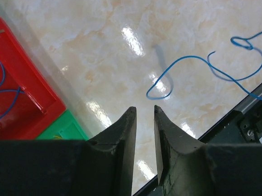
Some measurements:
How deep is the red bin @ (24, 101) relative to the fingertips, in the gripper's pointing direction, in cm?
4.5 cm.
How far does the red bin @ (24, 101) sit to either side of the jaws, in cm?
15.2 cm left.
